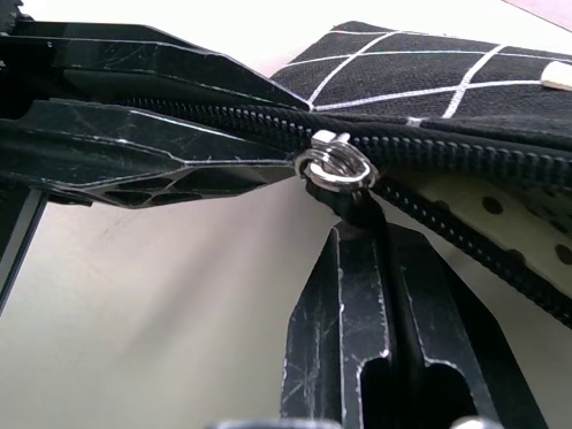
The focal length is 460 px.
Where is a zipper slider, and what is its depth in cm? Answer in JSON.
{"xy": [335, 166], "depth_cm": 7.5}
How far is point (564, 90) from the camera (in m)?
0.076
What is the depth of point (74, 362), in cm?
15.2
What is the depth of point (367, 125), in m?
0.074
